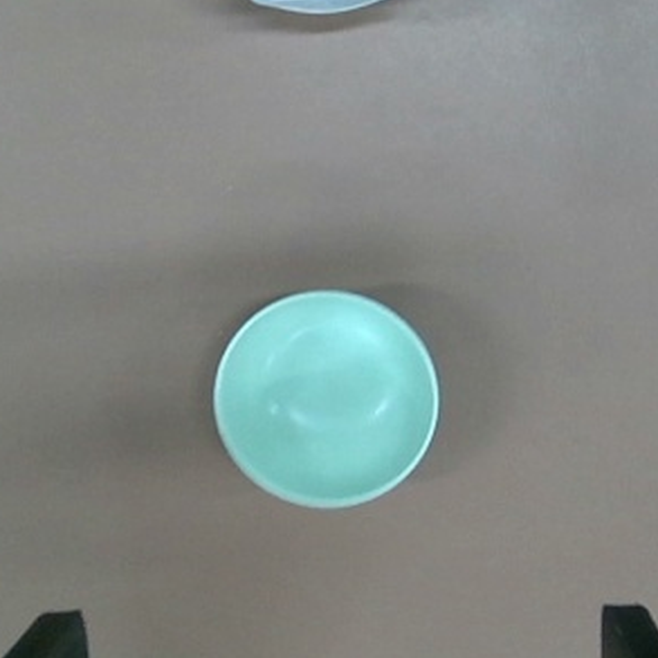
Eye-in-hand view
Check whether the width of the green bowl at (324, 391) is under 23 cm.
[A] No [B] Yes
B
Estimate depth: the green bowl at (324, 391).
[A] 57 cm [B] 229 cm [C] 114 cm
A
